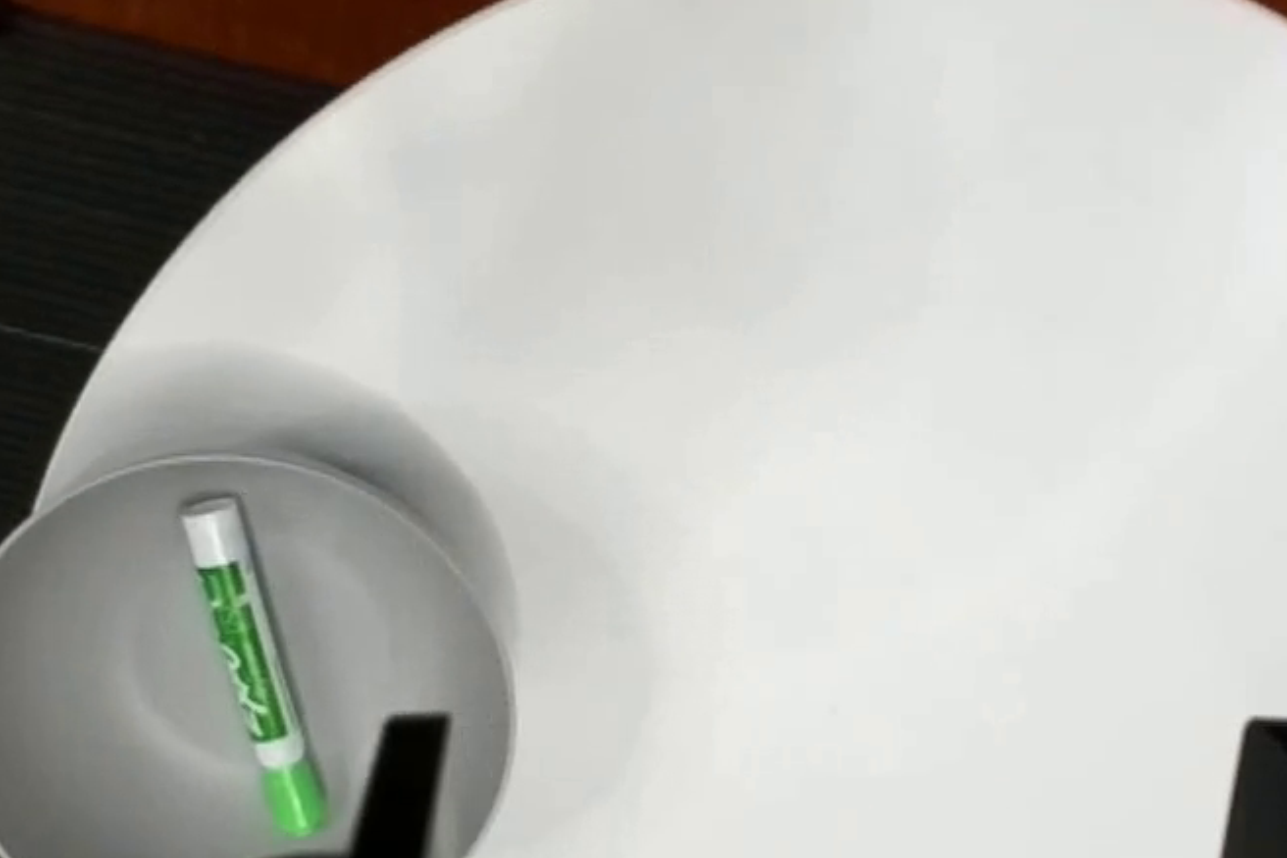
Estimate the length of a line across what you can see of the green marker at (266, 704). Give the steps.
Real span ≈ 12.2 cm
Opposite edges: (206, 500), (305, 836)
Apparent span = √((305 − 206)² + (836 − 500)²) = 350 px
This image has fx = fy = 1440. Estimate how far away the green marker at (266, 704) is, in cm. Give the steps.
Depth = focal length × real span ÷ apparent span = 1440 × 12.2 ÷ 350 = 50.2 cm
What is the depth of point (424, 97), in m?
0.433
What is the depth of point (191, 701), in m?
0.498
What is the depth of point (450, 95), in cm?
43.4
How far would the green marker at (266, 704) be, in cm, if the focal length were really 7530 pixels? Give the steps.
Depth = focal length × real span ÷ apparent span = 7530 × 12.2 ÷ 350 = 262.5 cm
